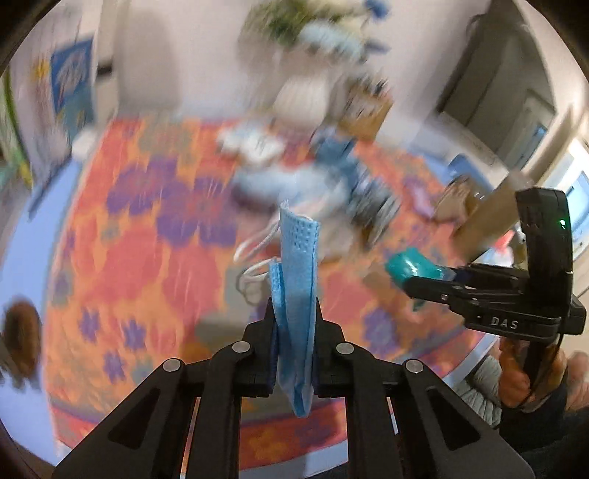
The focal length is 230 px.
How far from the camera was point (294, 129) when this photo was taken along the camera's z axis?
35.8 cm

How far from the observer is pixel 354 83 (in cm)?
39.5

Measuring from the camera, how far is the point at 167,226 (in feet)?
0.69

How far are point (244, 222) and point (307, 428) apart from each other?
210 mm

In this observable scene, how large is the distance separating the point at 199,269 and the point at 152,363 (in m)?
0.10

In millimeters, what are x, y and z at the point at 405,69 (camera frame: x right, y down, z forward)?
(279, -436, 378)

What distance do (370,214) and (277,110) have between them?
24.8 centimetres

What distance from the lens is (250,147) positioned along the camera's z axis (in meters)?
0.28

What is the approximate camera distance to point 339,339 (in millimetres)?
84

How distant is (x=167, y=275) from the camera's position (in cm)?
18.2

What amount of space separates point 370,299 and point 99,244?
0.968 feet

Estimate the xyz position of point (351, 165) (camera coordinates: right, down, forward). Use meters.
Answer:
(0.081, -0.110, 0.290)

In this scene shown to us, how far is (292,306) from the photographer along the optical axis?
0.09 meters

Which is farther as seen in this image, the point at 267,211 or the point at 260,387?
the point at 267,211

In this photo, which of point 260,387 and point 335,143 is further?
point 335,143

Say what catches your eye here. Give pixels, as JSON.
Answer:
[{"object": "folded blue face mask", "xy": [296, 295]}]

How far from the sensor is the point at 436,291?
0.15 metres
